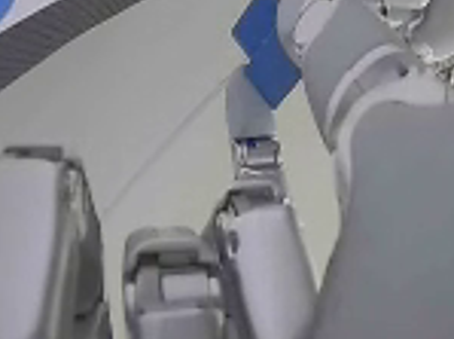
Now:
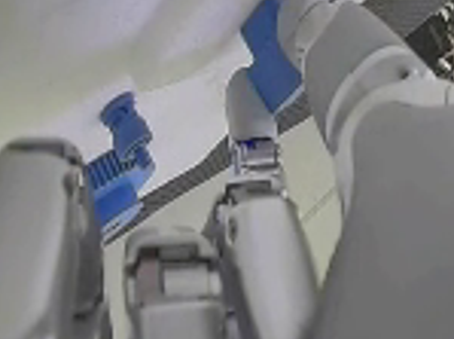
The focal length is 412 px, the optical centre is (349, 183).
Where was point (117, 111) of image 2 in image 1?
out of view
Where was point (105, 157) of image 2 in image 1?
out of view
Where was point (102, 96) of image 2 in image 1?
out of view
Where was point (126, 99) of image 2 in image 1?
out of view
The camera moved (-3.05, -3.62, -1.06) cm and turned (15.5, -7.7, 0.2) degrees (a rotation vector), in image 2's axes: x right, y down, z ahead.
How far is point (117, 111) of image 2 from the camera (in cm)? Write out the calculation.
In image 1: out of view, so can't triangulate
Depth by eye ~ 13.0 cm
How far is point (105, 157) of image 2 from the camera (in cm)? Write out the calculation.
In image 1: out of view, so can't triangulate
Depth by eye ~ 15.9 cm
